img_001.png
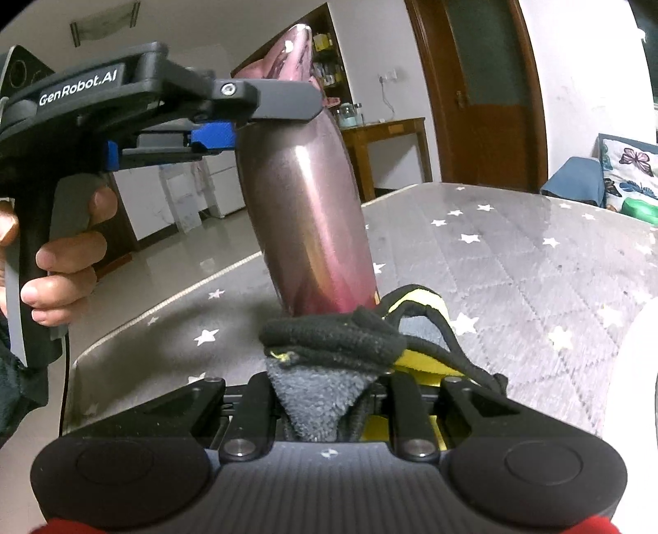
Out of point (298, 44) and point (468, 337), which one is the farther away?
point (468, 337)
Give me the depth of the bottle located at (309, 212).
approx. 14 centimeters
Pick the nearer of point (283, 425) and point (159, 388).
point (283, 425)
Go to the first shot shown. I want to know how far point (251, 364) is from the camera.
approx. 22 centimeters
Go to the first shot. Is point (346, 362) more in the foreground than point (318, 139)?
yes
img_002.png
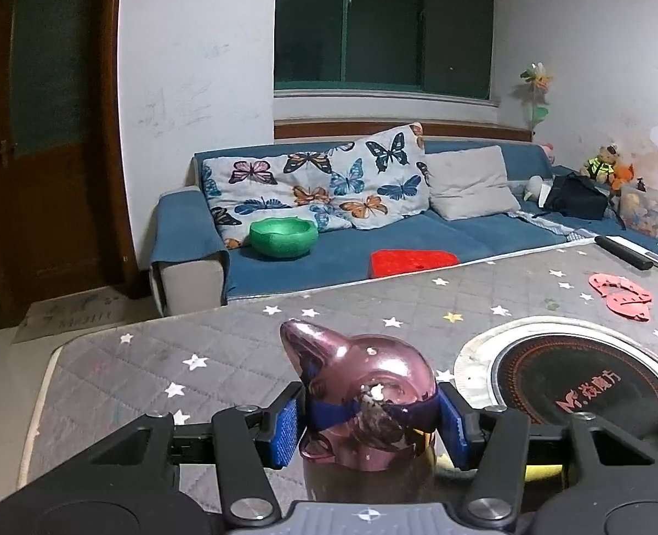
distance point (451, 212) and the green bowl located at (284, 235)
approx. 96 centimeters
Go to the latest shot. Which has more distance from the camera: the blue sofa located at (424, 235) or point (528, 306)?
the blue sofa located at (424, 235)
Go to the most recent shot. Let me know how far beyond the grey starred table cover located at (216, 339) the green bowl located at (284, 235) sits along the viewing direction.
approx. 101 centimeters
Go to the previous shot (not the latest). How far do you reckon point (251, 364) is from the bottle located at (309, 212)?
approx. 14 centimeters
